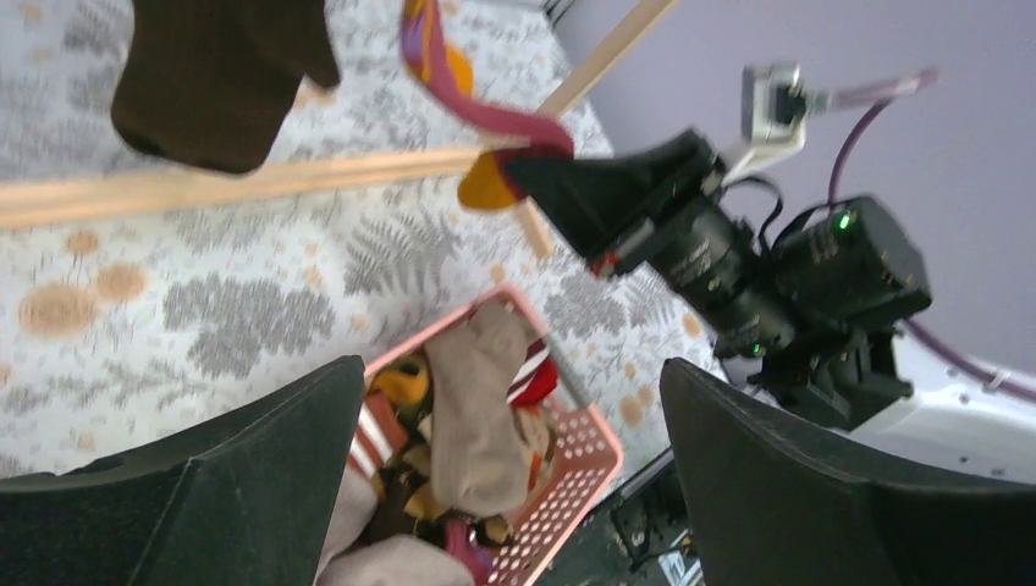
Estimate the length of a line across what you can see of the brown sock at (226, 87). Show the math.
Physical size ≈ 10.8 cm
Edges: (117, 87), (335, 87)
Size in pixels = 335 - 117 = 218 px
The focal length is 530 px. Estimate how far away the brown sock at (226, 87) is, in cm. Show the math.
Distance from the camera = focal length * physical size / size in pixels = 530 * 10.8 / 218 = 26.3 cm
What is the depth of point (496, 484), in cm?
40.9
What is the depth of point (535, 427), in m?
0.507
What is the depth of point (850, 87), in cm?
67.3
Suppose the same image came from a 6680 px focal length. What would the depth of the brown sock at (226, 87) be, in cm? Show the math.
Distance from the camera = focal length * physical size / size in pixels = 6680 * 10.8 / 218 = 330.9 cm
